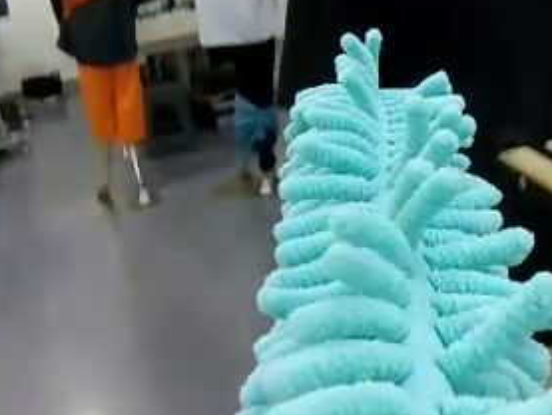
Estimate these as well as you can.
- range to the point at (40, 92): 6036 mm
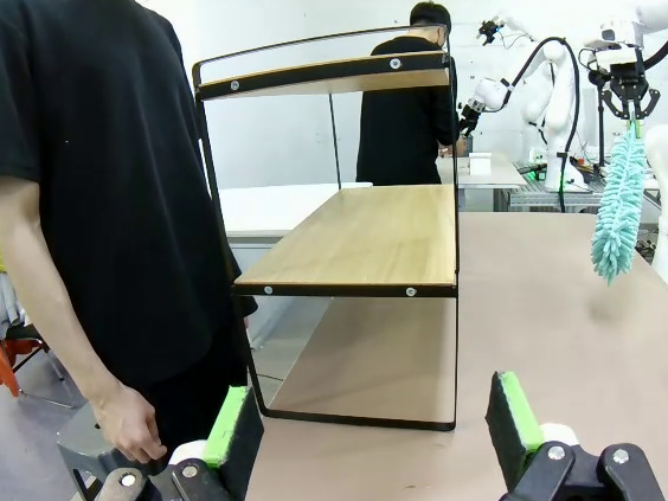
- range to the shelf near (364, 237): 471 mm
